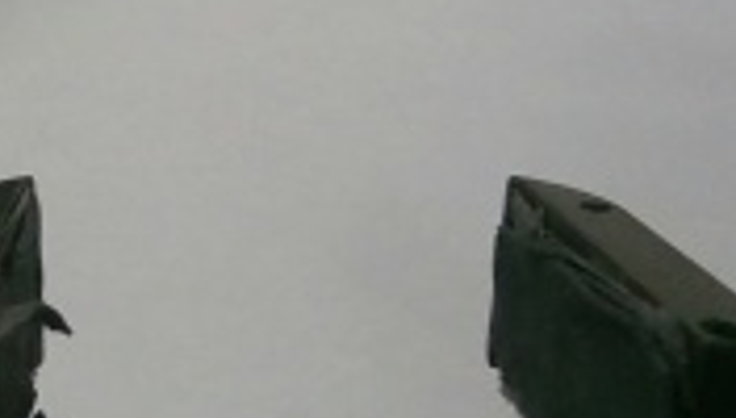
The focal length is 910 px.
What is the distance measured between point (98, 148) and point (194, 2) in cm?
6.3

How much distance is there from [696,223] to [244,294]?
10.4 cm

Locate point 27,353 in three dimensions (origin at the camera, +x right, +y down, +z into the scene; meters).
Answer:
(-0.035, 0.015, 0.089)

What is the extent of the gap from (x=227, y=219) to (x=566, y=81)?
0.306ft

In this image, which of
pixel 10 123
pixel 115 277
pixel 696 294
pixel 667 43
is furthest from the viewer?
pixel 10 123

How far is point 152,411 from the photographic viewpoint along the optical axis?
222 millimetres

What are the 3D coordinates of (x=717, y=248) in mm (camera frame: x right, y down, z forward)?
(67, 8, 196)

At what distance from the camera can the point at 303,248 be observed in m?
0.23

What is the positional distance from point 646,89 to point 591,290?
144 mm

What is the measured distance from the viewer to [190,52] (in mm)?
295

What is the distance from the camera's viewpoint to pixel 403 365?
206 mm

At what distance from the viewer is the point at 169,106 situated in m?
0.28

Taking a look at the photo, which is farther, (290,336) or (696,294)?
(290,336)

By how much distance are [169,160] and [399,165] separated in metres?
0.07

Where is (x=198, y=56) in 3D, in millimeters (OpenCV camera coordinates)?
(-56, -50, 292)

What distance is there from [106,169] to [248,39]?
0.06 m

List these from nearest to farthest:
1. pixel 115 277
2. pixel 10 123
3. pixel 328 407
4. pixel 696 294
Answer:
pixel 696 294, pixel 328 407, pixel 115 277, pixel 10 123

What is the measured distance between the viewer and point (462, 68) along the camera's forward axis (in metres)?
0.25

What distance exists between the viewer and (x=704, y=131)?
211mm

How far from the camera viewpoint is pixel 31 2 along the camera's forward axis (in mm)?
353

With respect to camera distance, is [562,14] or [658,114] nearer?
[658,114]

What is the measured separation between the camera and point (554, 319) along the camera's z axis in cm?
9.6

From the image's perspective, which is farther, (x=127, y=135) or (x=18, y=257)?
(x=127, y=135)
